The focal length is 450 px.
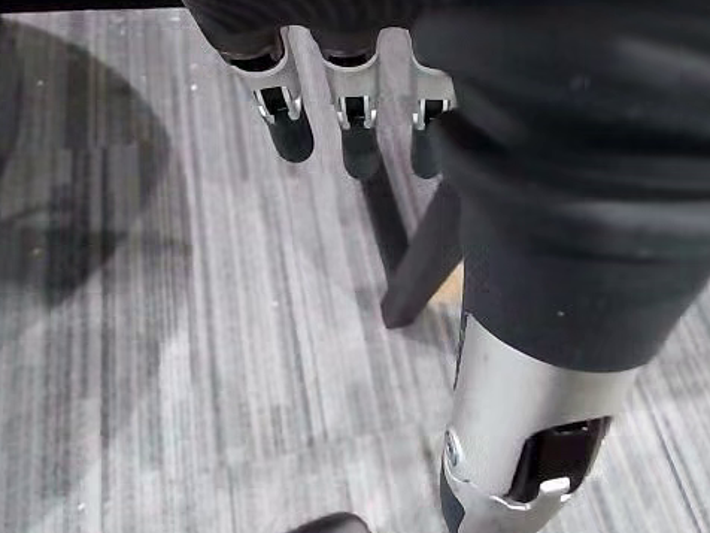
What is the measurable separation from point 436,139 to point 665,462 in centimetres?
70.2

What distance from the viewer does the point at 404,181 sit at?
0.72 meters

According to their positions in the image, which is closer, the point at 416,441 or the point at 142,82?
the point at 416,441

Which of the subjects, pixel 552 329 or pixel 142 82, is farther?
pixel 142 82

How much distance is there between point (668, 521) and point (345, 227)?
58.9 centimetres

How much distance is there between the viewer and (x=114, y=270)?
0.63 metres

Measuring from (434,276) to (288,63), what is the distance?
1.097 feet

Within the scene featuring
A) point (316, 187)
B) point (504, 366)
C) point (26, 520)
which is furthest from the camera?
point (316, 187)

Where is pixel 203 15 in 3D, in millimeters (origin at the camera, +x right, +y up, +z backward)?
(-29, 48, -93)

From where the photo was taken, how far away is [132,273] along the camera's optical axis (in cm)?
63.0

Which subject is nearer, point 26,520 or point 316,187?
point 26,520

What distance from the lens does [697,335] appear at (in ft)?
2.12

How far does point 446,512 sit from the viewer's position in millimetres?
101

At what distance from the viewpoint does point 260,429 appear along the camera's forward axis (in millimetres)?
559

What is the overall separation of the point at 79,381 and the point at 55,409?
38 mm

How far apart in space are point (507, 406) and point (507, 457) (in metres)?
0.01

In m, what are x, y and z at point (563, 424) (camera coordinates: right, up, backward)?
(0.036, -0.027, -0.073)

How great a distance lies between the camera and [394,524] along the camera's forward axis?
52.1 centimetres

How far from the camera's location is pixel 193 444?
551 mm

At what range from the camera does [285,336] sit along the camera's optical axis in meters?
0.60

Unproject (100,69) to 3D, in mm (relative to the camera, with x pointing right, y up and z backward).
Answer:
(-391, 305, -764)

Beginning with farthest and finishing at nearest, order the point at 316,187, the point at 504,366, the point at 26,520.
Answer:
the point at 316,187, the point at 26,520, the point at 504,366

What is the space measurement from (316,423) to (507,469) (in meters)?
0.51
